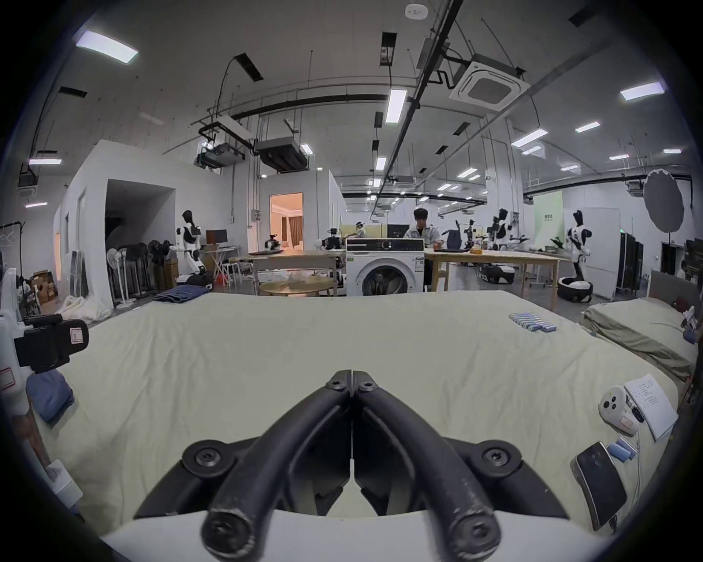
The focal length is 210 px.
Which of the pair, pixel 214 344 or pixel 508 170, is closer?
pixel 214 344

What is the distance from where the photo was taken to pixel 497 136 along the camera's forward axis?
464.9 cm

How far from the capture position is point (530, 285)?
3326 millimetres

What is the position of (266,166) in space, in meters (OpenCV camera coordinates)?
(-2.963, -3.999, 6.158)

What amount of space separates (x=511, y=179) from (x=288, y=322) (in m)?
7.644

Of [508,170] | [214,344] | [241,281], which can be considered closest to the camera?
[214,344]

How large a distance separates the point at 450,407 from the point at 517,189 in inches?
300.59

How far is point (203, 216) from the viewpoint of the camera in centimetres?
461.5

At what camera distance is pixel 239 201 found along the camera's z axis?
5520 millimetres

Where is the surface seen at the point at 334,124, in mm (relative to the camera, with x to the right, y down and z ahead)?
(-609, -5713, 6219)

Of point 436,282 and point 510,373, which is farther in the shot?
point 436,282

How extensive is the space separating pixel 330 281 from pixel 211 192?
539.9 centimetres

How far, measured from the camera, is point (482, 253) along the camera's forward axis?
4.937ft

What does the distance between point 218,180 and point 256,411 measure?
702.9cm

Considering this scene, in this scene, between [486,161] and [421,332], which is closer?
[421,332]

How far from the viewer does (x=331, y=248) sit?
2.962 meters

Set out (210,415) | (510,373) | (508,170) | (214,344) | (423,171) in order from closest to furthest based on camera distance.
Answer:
(210,415)
(510,373)
(214,344)
(508,170)
(423,171)

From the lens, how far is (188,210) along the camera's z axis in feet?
9.753

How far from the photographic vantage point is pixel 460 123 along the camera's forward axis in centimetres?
549.2

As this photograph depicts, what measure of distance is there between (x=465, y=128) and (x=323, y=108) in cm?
531.9

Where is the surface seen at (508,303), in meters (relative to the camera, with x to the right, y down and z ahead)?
(0.741, 0.106, 0.803)

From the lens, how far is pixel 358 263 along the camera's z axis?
1.541m

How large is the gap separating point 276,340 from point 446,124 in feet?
28.824
